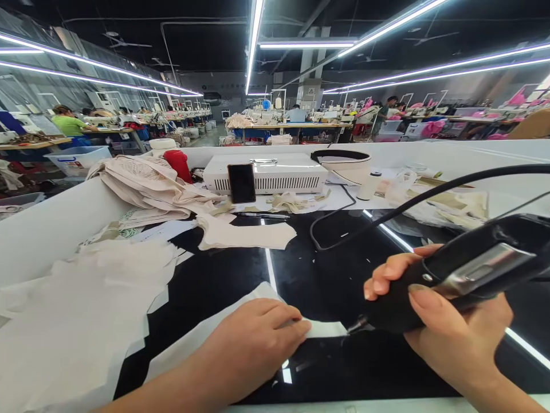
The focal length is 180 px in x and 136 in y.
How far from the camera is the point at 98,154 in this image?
1.683 meters

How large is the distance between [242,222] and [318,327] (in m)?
0.291

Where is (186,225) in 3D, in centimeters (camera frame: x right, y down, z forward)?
(-22.3, 6.2, 41.6)

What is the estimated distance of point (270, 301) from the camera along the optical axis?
0.234m

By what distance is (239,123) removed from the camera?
2686mm

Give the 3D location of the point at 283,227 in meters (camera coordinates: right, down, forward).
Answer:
(0.016, 0.067, 0.437)

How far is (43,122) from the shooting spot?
4.996ft

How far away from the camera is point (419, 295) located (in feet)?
0.439

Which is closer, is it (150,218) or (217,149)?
(150,218)

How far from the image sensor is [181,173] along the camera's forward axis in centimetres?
59.1

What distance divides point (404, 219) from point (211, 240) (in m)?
0.528

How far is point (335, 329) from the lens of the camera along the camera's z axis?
24.8 cm

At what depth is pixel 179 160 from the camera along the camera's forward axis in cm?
56.9

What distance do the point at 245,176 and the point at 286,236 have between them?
0.903 ft

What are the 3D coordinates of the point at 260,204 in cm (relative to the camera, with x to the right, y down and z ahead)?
(-4.8, -1.1, 54.9)

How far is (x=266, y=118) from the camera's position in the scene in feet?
9.248

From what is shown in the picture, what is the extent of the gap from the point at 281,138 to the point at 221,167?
7.839ft

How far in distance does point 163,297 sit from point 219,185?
15.92 inches

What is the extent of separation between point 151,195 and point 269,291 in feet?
1.399
